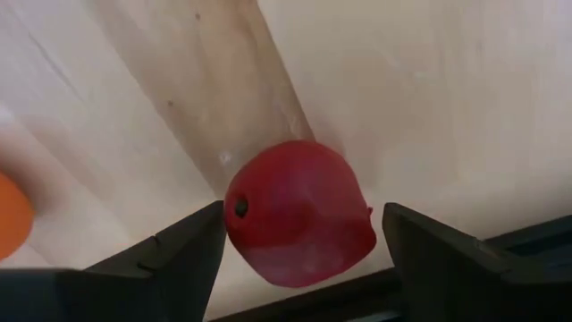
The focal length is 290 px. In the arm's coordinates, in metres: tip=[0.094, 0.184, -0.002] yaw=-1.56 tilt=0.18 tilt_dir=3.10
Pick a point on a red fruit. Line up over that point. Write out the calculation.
Red fruit: at (299, 213)
Going straight down, the gripper lands at: (311, 212)
Offset right in the image ≈ -0.006 m
Offset up in the image ≈ 0.017 m
Image right, in the arm's axes = (cos(yaw), sin(yaw)) = (cos(-1.56), sin(-1.56)) = (0.011, -1.000)
Image up, in the arm's axes = (-sin(yaw), cos(yaw)) = (1.000, 0.011)
Move = offset right × image right + offset up × image up = -0.006 × (0.011, -1.000) + 0.017 × (1.000, 0.011) = (0.017, 0.006) m
New position = tip + move = (0.094, 0.184) + (0.017, 0.006) = (0.111, 0.190) m
Length of the move = √(0.017² + 0.006²) = 0.018 m
Lined up to begin with (within 0.02 m)? 0.018 < 0.02, so yes
